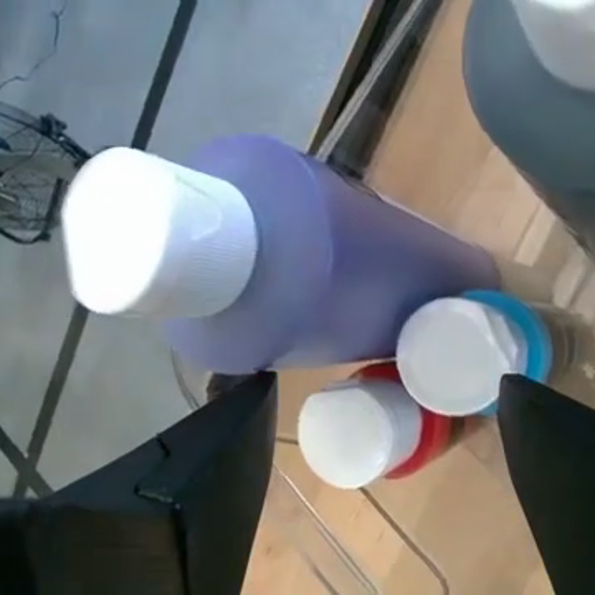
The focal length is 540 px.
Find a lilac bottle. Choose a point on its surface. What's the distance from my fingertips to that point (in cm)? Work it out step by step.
Where the fingertips would meet: at (386, 396), depth ≈ 11.0 cm
Lilac bottle: at (238, 247), depth ≈ 9.2 cm
Forward = object depth − fingertip depth = 9.2 − 11.0 = -1.8 cm
Right of the fingertips ≈ -2.7 cm
Down from the fingertips ≈ -2.9 cm
Straight-line distance = √(forward² + right² + down²) = √((-1.8)² + (-2.7)² + (-2.9)²) = 4.4 cm
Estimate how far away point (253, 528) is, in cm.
9.0
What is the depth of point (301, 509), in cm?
26.0
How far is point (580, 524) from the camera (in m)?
0.076
